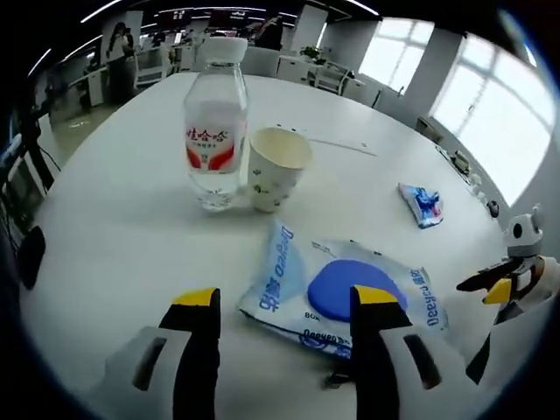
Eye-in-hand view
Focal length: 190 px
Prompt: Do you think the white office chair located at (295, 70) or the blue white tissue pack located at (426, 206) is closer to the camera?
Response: The blue white tissue pack, it seems.

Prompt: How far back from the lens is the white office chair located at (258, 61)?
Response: It's 73.7 cm away.

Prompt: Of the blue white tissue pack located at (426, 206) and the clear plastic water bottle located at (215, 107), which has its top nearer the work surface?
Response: It's the blue white tissue pack.

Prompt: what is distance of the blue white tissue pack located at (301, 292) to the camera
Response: I'd say 14.1 cm.

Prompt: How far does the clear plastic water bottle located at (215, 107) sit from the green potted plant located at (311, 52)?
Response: 371.2 cm

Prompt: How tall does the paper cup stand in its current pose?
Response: It stands 7.9 cm high.

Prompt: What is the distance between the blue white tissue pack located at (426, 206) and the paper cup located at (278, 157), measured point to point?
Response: It comes to 33.6 cm.

